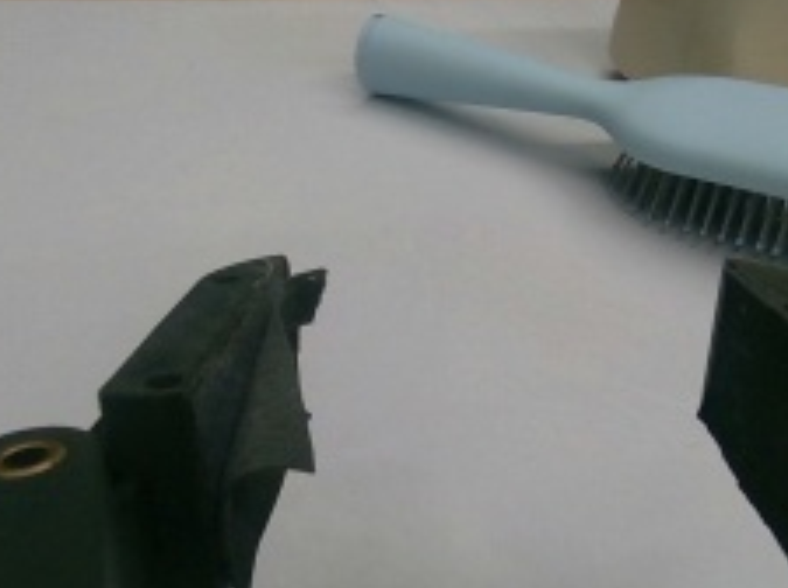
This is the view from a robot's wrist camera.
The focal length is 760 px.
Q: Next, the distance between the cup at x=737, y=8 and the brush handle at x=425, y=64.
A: 124 mm
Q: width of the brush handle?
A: 22 mm
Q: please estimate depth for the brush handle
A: 297 mm
